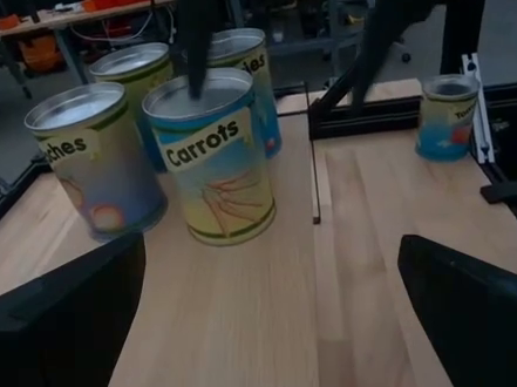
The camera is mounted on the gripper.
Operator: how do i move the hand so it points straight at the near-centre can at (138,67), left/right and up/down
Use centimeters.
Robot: 9.6 cm left; 4.4 cm up
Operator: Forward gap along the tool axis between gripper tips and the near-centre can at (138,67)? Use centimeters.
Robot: 21.9 cm
